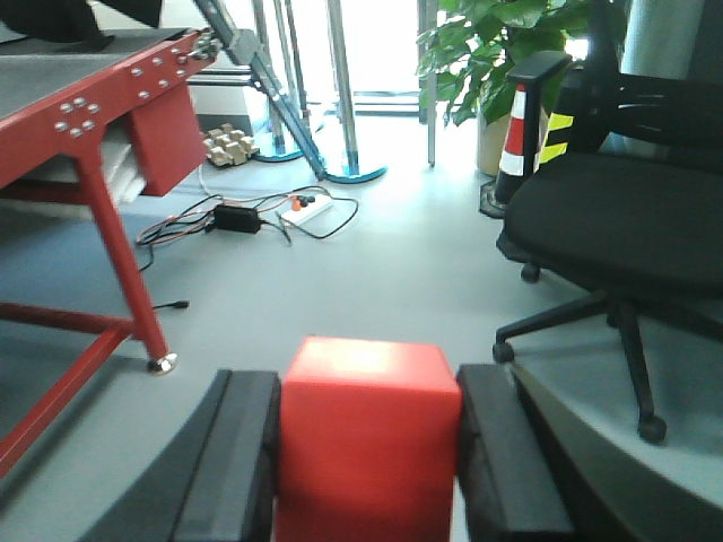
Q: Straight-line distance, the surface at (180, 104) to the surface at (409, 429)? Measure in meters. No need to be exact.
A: Measured in 3D, the distance from the surface at (180, 104) to the surface at (409, 429) is 1.49m.
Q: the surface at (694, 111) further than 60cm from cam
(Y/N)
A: Y.
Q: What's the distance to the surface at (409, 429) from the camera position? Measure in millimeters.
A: The distance between the lens and the surface at (409, 429) is 93mm.
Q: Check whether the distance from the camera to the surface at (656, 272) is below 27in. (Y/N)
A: N.
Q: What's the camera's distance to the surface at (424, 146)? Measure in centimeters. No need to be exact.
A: The surface at (424, 146) lies at roughly 253cm from the camera.
